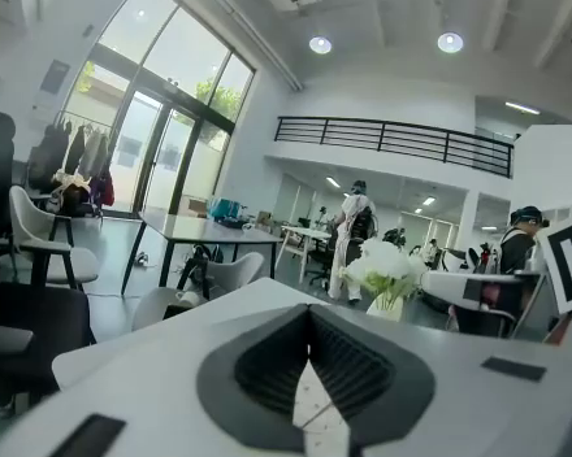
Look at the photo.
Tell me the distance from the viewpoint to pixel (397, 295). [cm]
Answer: 30.0 cm
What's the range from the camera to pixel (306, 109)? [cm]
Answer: 498.1 cm
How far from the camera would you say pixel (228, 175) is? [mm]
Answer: 4652 mm
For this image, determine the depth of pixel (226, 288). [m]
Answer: 1.084 m
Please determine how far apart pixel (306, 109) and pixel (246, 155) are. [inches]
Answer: 86.0 in
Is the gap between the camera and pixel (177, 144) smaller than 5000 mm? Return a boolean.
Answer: true
